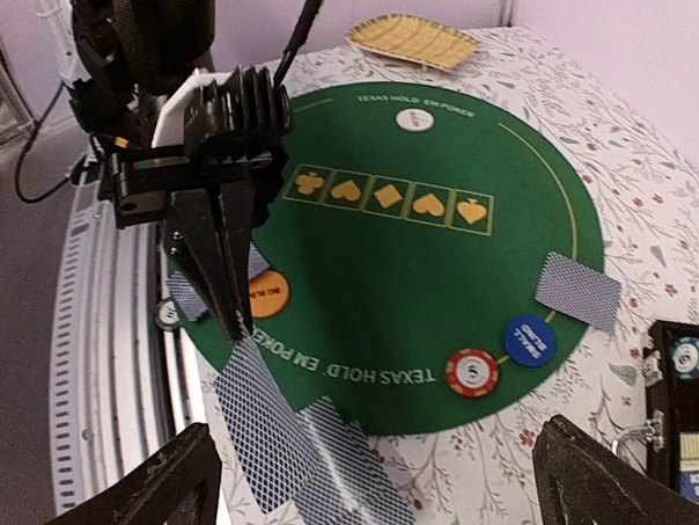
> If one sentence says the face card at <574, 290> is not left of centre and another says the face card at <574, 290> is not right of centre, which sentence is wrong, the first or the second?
the second
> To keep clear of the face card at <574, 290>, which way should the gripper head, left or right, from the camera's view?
left
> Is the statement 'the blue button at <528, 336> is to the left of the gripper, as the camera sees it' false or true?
false
